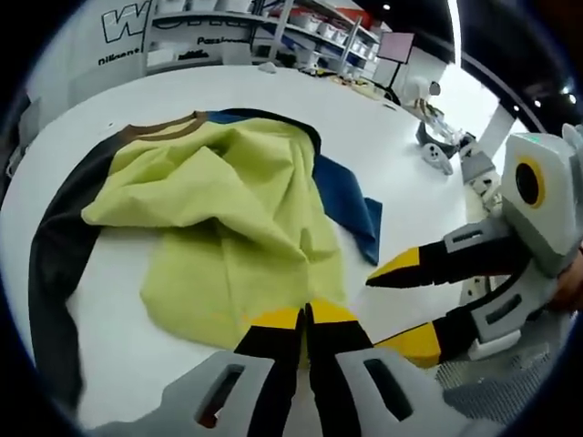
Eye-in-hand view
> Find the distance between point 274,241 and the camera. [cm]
Depth: 11.8 cm.
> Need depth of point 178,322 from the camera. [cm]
8.9 cm.
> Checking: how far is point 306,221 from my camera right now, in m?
That's 0.155 m.
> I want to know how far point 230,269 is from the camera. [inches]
Around 4.5 in.
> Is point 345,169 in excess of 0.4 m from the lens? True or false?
False
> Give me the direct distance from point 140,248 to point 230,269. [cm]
It's about 8.2 cm.
